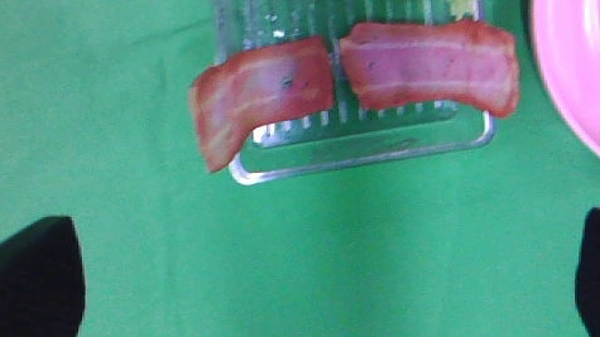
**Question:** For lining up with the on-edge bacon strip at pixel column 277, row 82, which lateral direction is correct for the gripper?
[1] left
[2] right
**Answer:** 1

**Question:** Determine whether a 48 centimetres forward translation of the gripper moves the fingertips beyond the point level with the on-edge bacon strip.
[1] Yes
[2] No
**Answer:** 1

